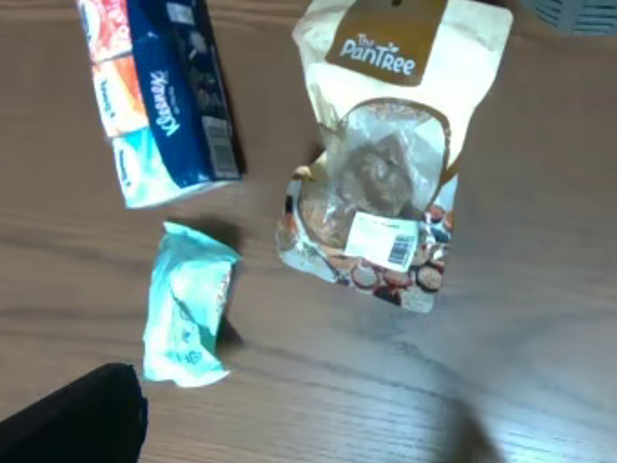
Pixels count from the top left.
- What's the distance to the beige PanTree pouch at pixel (401, 49) from the camera position, in mm? Leave out the unit.
= 390
- Forward gap along the gripper's pointing direction between gripper tips and the small teal packet at pixel (193, 276), in mm? Leave out the unit.
= 281
- For the next grasp on the small teal packet at pixel (193, 276), shift left or shift right?
= left
